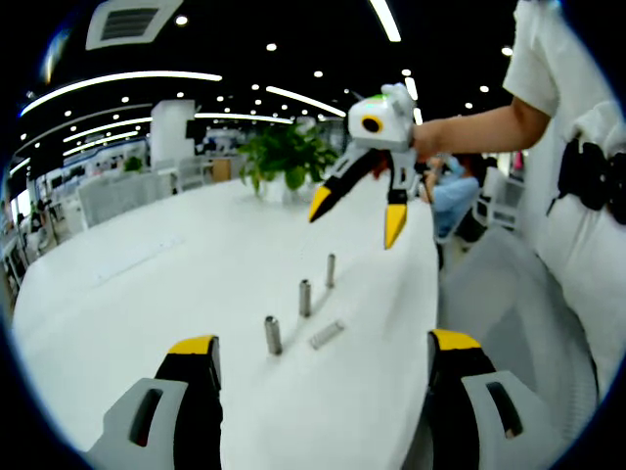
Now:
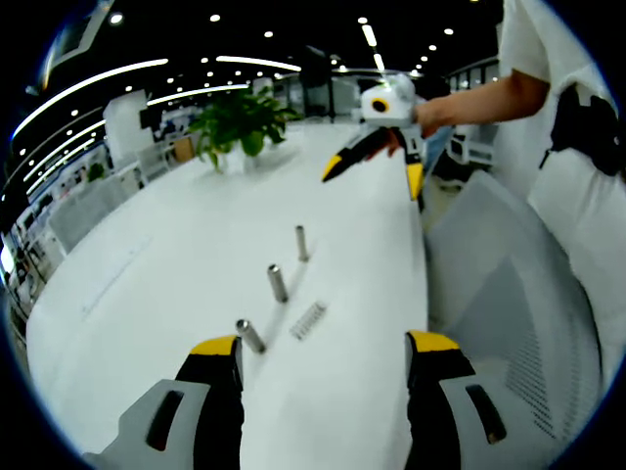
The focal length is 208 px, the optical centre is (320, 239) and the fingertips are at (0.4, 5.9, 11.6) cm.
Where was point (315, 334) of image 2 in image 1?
[331, 348]
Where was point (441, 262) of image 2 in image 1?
[450, 311]
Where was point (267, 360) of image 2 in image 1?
[282, 362]
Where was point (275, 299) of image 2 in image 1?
[299, 312]
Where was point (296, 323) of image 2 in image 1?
[315, 336]
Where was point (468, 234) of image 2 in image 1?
[477, 281]
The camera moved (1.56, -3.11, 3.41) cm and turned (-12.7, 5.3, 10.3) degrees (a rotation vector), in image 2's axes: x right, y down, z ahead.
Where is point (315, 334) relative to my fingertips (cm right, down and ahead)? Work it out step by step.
Match in image 1: (331, 348)
Lens distortion: too large to triangulate
Depth ≈ 21.6 cm
Right of the camera ≈ -0.5 cm
Down from the camera ≈ 10.6 cm
From the fingertips = (right, down, depth) − fingertips = (-0.5, 10.6, 21.6) − (0.4, 5.9, 11.6) = (-0.9, 4.7, 10.0) cm
If I closed now, would that point be between the fingertips? no
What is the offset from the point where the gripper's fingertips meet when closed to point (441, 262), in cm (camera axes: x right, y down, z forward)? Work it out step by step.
Match in image 1: (450, 311)
Lens distortion: too large to triangulate
Depth ≈ 27.9 cm
Right of the camera ≈ 18.7 cm
Down from the camera ≈ 3.6 cm
From the fingertips = (right, down, depth) − fingertips = (18.7, 3.6, 27.9) − (0.4, 5.9, 11.6) = (18.3, -2.3, 16.3) cm
If I closed now, would that point be between the fingertips? no
